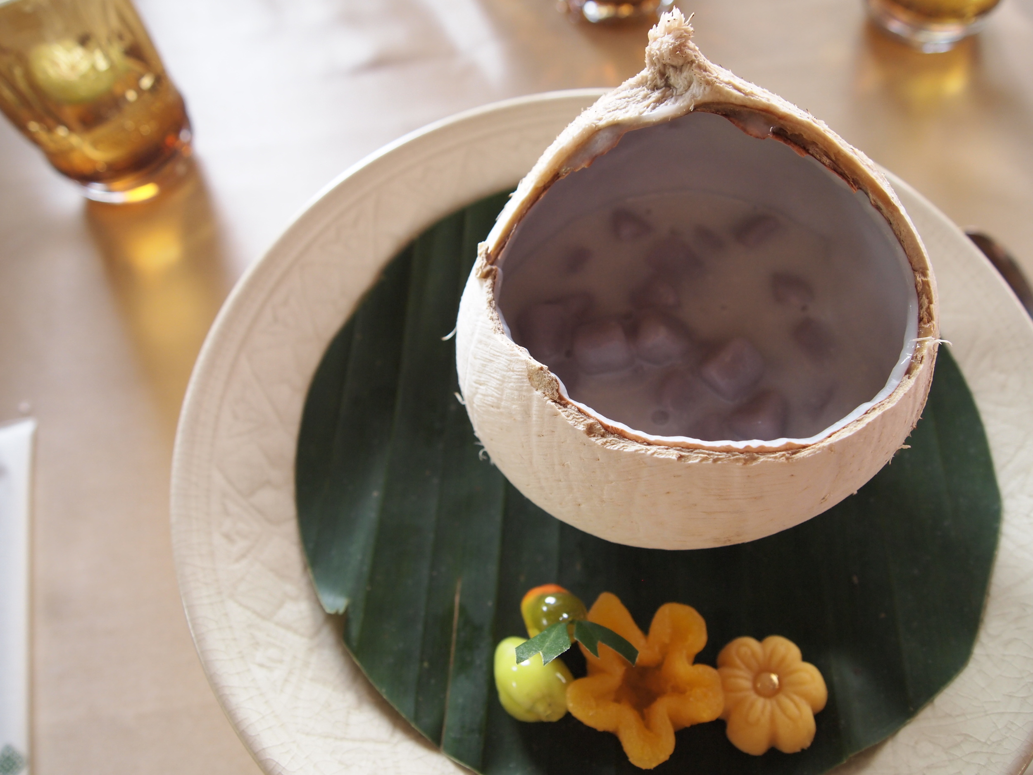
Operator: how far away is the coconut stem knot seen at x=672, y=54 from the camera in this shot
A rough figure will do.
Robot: 27 cm
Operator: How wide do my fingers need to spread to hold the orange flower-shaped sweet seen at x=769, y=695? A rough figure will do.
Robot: 3 cm
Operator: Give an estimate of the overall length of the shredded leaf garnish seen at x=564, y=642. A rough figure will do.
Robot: 3 cm
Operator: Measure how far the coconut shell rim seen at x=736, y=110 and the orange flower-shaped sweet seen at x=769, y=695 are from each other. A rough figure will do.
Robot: 15 cm
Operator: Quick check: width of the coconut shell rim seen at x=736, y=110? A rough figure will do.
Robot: 11 cm
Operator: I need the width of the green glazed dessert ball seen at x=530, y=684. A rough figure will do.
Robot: 2 cm
